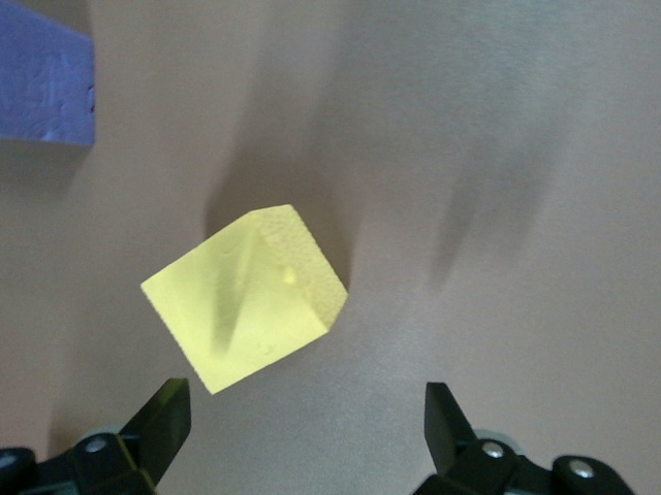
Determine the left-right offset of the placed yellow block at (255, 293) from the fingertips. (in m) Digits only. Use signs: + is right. -0.022
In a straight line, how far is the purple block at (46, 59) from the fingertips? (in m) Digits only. 0.209
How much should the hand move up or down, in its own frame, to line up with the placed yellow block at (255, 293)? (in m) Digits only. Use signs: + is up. 0.045
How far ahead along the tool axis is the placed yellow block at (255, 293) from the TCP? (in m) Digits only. 0.006
